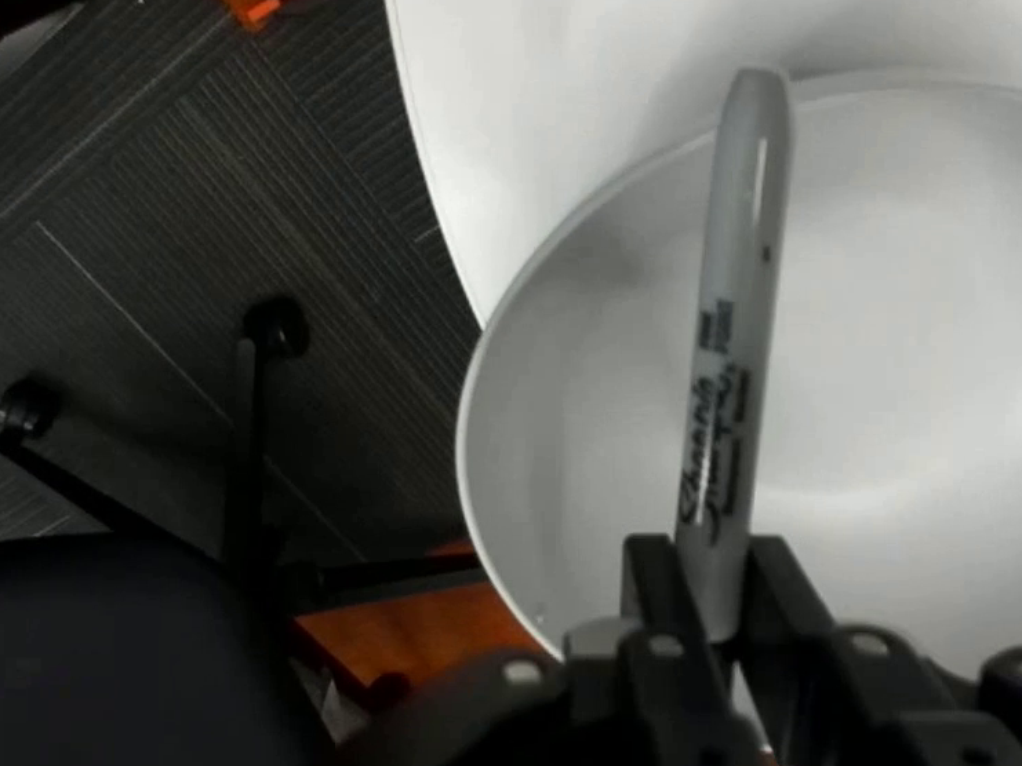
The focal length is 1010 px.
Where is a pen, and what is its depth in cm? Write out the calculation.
Position in the image: (731, 336)
Edge pixels: (694, 351), (765, 359)
Size in pixels = √((765 − 694)² + (359 − 351)²) = 71 px
Physical size ≈ 1.2 cm
Distance = focal length × physical size / size in pixels = 1010 × 1.2 / 71 = 17.1 cm
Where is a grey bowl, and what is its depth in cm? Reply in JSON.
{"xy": [1007, 407], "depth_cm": 25.7}
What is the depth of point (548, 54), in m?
0.228
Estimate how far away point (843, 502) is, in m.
0.283
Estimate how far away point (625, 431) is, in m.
0.264
